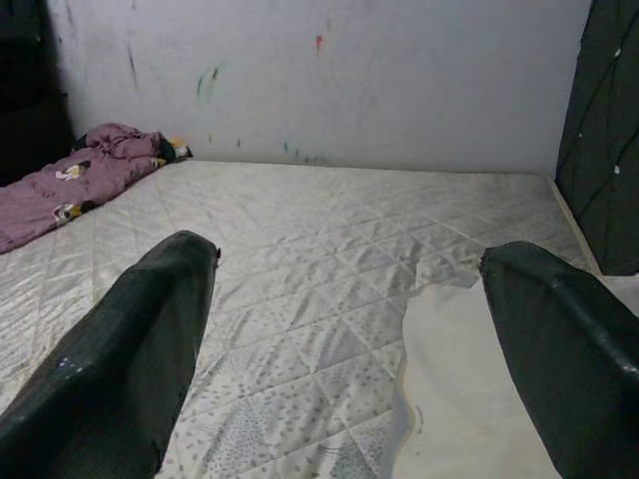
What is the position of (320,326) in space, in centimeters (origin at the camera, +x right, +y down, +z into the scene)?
(0.4, 15.0, 66.9)

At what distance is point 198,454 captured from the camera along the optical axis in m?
0.481

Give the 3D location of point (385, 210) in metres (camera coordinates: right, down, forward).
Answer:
(0.172, -0.064, 1.043)

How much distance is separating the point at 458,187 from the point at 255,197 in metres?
0.579

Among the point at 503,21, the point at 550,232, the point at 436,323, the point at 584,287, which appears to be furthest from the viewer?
the point at 503,21

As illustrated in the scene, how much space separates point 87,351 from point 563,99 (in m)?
1.272

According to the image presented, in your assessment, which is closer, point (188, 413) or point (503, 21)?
point (188, 413)

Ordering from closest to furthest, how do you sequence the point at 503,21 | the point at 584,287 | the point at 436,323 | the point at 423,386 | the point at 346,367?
the point at 584,287, the point at 423,386, the point at 436,323, the point at 346,367, the point at 503,21

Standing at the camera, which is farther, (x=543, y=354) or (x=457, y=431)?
(x=457, y=431)

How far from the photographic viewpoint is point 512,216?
0.960 meters

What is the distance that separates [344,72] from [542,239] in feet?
2.480

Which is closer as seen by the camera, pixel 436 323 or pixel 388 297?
pixel 436 323

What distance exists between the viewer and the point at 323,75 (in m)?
1.280

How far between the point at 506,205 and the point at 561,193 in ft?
0.528

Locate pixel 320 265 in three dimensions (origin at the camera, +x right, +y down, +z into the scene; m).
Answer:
(0.005, 0.062, 0.832)

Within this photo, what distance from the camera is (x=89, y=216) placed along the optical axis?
1.157 metres

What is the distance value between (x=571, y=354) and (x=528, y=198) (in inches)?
43.04

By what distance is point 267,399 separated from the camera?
546mm

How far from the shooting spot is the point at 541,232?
2.903 feet

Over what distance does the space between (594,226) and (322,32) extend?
0.901 metres

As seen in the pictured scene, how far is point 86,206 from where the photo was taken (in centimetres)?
119.1

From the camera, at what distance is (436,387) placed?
1.315ft

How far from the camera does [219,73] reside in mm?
1402
